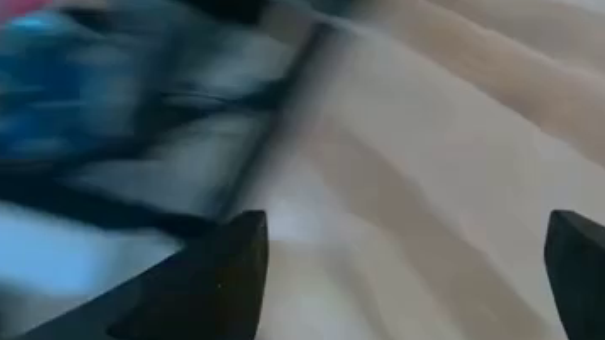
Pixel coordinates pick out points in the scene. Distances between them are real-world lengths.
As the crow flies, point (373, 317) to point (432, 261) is 6.8 cm.
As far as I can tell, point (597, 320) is 8.4 cm from the camera.
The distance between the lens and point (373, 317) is 40.8 cm.
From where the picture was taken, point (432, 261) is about 37.4 cm away.
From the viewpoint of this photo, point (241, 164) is 66.6 cm away.
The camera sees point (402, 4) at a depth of 50.4 cm.
